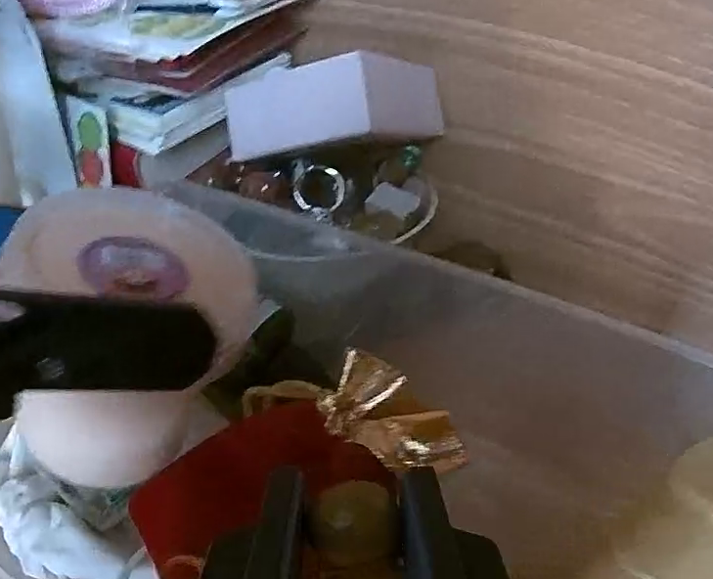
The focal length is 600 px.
The point at column 444, row 75 lies at roughly 275 millimeters from the camera.
In this image, the depth of the point at column 196, row 61 is roughly 232 millimeters.
Between the point at column 59, row 161 and the point at column 128, row 559, the greater distance from the camera belongs to the point at column 59, row 161.
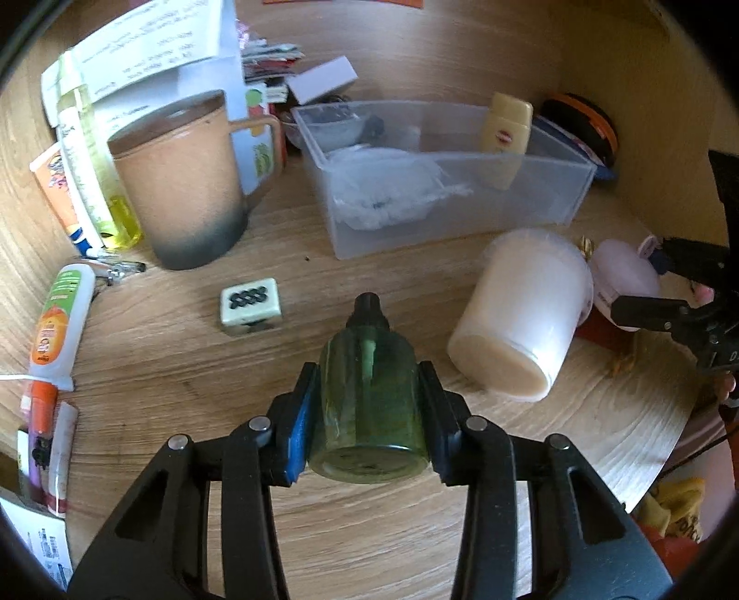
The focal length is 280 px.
The point at column 214, row 235 lies at roughly 172 millimeters from the camera.
In this image, the depth of the point at column 406, row 303 is roughly 172 millimeters.
Between the point at column 316, row 445 and the point at column 443, row 488, the greater distance from the camera belongs to the point at column 443, row 488.
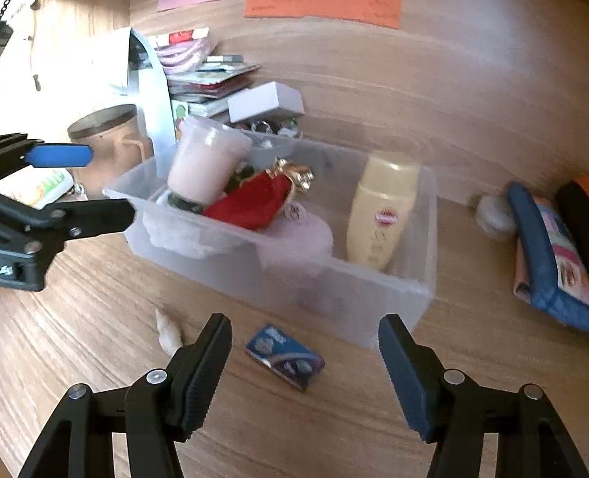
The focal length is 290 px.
The point at column 433, row 386 lies at roughly 66 millimeters from the camera.
In this image, the depth of the point at column 196, row 123 is roughly 209 millimeters.
Between the point at column 179, row 381 and the point at column 343, row 437, the greater distance from the camera belongs to the point at column 343, row 437.
